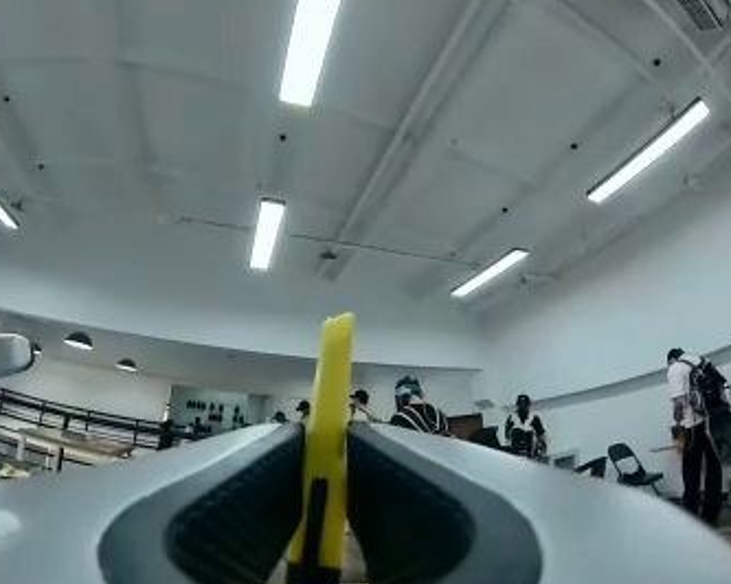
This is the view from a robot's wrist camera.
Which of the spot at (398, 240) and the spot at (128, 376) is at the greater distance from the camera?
the spot at (128, 376)
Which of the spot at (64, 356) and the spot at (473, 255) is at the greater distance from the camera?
the spot at (64, 356)
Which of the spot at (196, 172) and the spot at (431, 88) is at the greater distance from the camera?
the spot at (196, 172)
